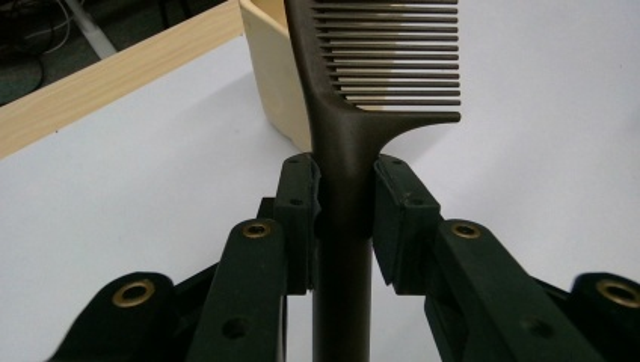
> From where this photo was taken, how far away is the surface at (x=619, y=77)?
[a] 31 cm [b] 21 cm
a
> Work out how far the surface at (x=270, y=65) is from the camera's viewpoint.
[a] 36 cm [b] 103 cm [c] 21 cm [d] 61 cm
c
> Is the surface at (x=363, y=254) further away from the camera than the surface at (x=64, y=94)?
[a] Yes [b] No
b
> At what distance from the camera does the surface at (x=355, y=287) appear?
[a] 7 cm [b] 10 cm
b
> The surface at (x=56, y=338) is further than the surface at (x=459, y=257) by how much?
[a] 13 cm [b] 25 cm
a
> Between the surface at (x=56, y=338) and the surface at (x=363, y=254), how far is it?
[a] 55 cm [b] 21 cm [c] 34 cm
b
